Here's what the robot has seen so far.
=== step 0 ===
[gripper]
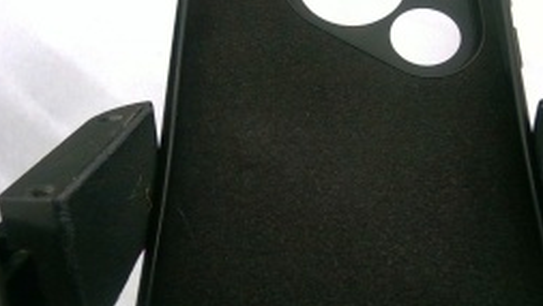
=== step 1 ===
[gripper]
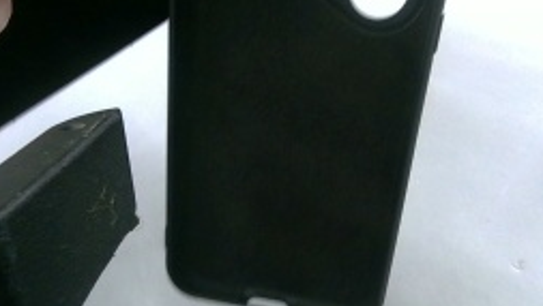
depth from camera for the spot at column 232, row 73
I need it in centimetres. I'd estimate 14.6cm.
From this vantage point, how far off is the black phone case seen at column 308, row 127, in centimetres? About 14.7cm.
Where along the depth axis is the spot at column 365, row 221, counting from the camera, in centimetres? It's about 15.5cm away.
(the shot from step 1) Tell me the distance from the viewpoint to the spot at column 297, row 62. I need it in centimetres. Somewhere near 14.1cm.
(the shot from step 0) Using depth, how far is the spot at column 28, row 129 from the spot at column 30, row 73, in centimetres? Looks like 4.3cm.
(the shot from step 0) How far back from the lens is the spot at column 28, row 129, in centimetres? About 26.2cm from the camera.
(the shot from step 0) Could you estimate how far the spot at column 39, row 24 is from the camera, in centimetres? About 31.0cm from the camera.
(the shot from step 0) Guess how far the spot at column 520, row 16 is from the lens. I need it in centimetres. About 21.9cm from the camera.
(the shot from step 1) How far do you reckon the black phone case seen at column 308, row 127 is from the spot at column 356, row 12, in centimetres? Looks like 3.8cm.
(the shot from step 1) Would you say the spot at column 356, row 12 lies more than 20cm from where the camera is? no
